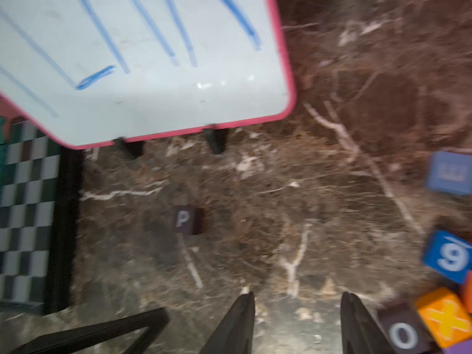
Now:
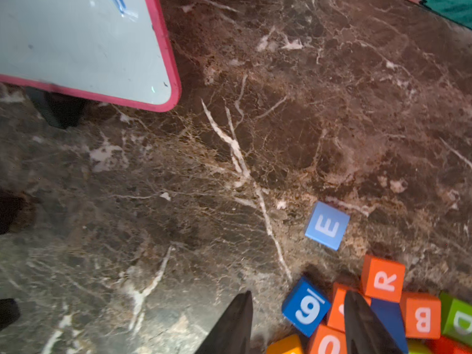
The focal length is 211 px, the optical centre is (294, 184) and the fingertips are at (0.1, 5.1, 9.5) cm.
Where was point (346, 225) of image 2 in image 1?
out of view
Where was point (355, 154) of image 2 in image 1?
[463, 98]
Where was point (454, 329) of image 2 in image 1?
out of view
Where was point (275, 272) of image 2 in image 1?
[405, 230]
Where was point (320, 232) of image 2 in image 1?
[446, 179]
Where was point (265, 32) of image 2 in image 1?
[343, 28]
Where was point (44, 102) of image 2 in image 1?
[213, 136]
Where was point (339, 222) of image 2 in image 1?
[466, 165]
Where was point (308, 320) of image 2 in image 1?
[456, 267]
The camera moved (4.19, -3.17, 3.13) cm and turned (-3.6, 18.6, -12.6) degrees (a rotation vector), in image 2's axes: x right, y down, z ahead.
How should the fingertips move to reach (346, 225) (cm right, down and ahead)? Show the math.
Same point in image 1: out of view, so can't triangulate
Estimated depth: about 17.7 cm
Right of the camera: about 4.3 cm
Down from the camera: about 3.1 cm
From the fingertips = (right, down, depth) - fingertips = (4.3, 3.1, 17.7) - (0.1, 5.1, 9.5) = (4.2, -2.0, 8.2) cm
Between the fingers? no
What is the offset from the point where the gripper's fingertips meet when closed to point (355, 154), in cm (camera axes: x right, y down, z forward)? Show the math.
Same point in image 1: (463, 98)
Lens distortion: small
With the camera's turn undone = (463, 98) rotated by (3.6, -18.6, 12.6) degrees = (386, 126)
Disparity in x = 386 - 355 = 31 px
Pixels from centre = 386 - 294 = 92 px
Depth = (focal length * move right - pixels from centre * move ahead) / disparity = (211 * 4.19 - 92 * 3.13) / 31 = (884.09 - 287.96) / 31 = 596.13 / 31 = 19.2 cm
Right of the camera = (x - centre x) * depth / focal length = (355 - 294) * 19.2 / 211 = 5.6 cm
Down from the camera = (y - centre y) * depth / focal length = (154 - 184) * 19.2 / 211 = -2.7 cm
From the fingertips = (right, down, depth) - fingertips = (5.6, -2.7, 19.2) - (0.1, 5.1, 9.5) = (5.5, -7.8, 9.7) cm
Between the fingers? no
